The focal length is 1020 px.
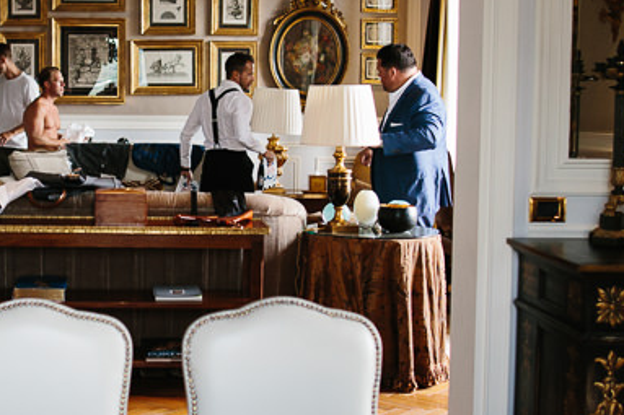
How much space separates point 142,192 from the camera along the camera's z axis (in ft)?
14.8

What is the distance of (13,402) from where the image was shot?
6.24 ft

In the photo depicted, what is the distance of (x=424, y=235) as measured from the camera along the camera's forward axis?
15.4 ft

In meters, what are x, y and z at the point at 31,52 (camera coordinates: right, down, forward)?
(-2.54, -1.41, 9.02)

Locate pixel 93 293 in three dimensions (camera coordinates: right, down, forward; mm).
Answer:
(-985, 393, 4548)

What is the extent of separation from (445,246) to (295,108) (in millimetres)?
1331

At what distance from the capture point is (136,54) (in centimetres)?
921

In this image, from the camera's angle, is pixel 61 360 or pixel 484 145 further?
pixel 484 145

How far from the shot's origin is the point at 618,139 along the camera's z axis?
10.5 ft

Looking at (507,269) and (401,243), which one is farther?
(401,243)

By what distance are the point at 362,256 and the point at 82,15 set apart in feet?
17.8

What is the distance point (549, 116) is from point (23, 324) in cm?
192

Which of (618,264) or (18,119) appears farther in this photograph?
(18,119)

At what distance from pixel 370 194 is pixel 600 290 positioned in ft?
6.39

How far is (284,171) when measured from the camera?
9.50 m

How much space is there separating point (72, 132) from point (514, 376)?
18.2ft

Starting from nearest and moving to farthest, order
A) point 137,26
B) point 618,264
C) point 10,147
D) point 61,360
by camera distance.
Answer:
point 61,360 → point 618,264 → point 10,147 → point 137,26

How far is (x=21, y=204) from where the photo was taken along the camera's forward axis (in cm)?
450

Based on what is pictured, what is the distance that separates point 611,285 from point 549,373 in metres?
0.37

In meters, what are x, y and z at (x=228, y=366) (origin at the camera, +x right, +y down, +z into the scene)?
(-0.16, 0.31, 1.99)

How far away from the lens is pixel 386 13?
31.7 ft

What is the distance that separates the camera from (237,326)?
2017mm

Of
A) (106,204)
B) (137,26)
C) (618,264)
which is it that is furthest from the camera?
(137,26)
